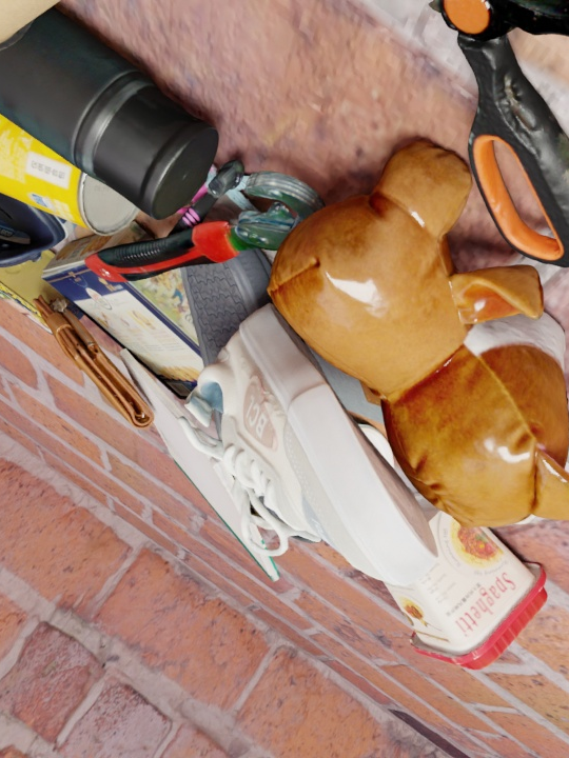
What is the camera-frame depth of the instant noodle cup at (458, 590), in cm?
84.3
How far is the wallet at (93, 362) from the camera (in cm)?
87.9
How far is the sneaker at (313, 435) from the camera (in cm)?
52.1
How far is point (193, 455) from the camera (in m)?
0.85
